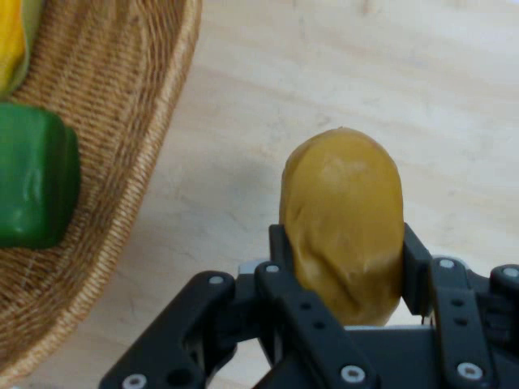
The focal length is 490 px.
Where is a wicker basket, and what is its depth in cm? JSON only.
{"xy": [110, 62], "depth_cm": 34.9}
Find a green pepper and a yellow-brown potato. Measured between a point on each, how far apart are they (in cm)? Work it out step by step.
Green pepper: pixel (40, 178), depth ≈ 27.4 cm
Yellow-brown potato: pixel (341, 210), depth ≈ 17.0 cm
Offset in the image plane ≈ 15.0 cm
Depth offset = 27.4 - 17.0 = 10.4 cm
Total distance = √(offset in the image plane² + depth offset²) = √(15.0² + 10.4²) = 18.3 cm
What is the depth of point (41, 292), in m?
0.322
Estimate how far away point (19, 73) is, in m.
0.336
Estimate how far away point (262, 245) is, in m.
0.334
